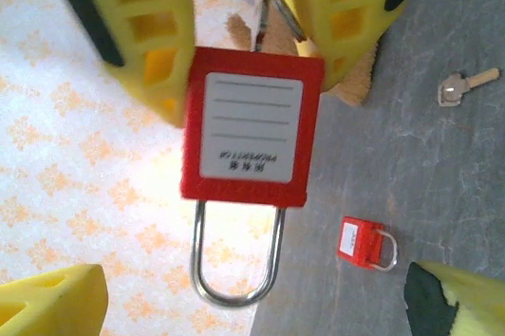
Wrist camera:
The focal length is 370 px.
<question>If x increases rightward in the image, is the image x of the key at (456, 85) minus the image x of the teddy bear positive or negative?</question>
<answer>positive</answer>
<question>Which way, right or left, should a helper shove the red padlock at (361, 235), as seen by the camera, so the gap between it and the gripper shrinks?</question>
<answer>left</answer>
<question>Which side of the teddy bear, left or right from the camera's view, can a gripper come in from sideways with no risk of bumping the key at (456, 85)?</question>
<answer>left</answer>
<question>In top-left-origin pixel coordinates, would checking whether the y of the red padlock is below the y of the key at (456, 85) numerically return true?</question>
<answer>no</answer>
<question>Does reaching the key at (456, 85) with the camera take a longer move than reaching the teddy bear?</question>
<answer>no</answer>
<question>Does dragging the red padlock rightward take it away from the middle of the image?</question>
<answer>yes</answer>
